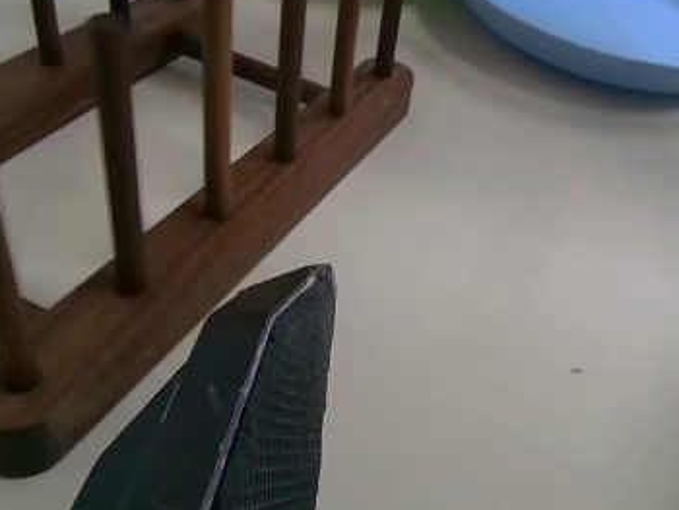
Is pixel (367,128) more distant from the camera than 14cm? Yes.
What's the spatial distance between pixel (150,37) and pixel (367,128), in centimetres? 10.0cm.
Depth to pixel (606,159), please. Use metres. 0.321m.
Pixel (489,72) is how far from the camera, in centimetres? 36.6cm.
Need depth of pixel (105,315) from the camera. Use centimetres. 21.3cm.
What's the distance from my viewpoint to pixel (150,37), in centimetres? 32.4cm.
